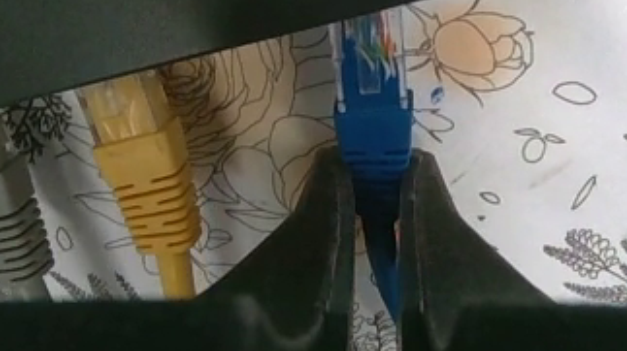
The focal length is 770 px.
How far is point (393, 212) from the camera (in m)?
0.131
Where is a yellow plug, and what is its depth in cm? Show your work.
Pixel: (140, 138)
Opposite edges: (116, 197), (190, 178)
Size in the image = √((190 − 116)² + (197 − 178)²) = 76 px
Physical size ≈ 1.3 cm
Depth = focal length × physical size ÷ size in the image = 770 × 1.3 ÷ 76 = 13.2 cm
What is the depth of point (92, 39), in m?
0.118
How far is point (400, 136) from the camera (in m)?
0.128
